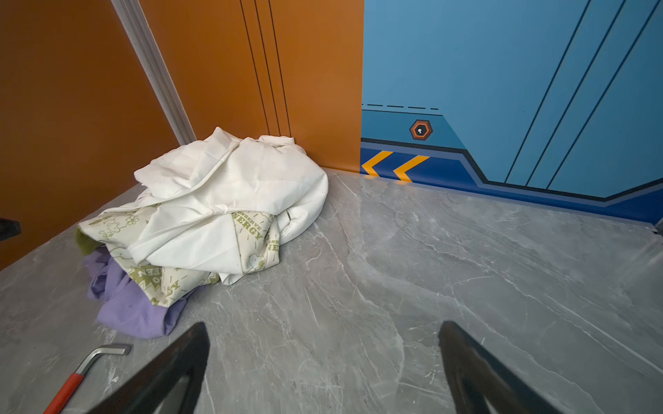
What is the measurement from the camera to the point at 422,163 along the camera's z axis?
55.1 cm

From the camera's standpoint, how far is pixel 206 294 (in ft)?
1.243

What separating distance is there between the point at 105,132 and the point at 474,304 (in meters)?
0.895

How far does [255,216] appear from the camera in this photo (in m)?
0.411

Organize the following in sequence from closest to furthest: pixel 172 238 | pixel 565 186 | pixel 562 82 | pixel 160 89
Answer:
pixel 172 238
pixel 562 82
pixel 565 186
pixel 160 89

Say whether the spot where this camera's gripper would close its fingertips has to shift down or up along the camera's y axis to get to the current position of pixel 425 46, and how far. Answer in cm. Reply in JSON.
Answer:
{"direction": "up", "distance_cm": 31.3}

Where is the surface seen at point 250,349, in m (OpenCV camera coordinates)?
(-0.098, 0.188, 0.312)

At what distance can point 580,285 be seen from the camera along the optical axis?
34.0cm

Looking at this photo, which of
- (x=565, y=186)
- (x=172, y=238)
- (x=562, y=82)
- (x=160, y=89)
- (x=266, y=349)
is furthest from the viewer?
(x=160, y=89)

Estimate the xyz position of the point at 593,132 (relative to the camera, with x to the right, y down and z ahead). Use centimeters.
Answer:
(46.5, -10.8, 40.0)

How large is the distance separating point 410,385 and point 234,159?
1.452 ft

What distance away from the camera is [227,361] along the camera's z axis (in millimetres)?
303

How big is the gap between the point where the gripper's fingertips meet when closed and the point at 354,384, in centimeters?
24.0

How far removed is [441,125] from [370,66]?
0.618 feet

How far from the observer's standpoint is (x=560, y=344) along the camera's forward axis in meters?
0.288

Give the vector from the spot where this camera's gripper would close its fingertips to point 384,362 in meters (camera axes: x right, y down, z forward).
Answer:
(0.076, 0.139, 0.194)

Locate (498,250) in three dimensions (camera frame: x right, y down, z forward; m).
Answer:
(0.297, 0.081, 0.394)

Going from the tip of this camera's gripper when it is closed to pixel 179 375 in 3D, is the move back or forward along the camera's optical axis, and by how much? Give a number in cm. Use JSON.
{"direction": "back", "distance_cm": 1.8}

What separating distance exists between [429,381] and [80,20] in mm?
932

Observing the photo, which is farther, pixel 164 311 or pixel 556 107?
pixel 556 107

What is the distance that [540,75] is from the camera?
38.6cm

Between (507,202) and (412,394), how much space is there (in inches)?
15.97

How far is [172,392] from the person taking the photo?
7.6 cm

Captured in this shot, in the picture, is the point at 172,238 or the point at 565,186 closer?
the point at 172,238

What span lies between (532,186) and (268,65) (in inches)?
25.13

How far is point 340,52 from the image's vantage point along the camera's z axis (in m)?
0.485

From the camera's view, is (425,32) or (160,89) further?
(160,89)
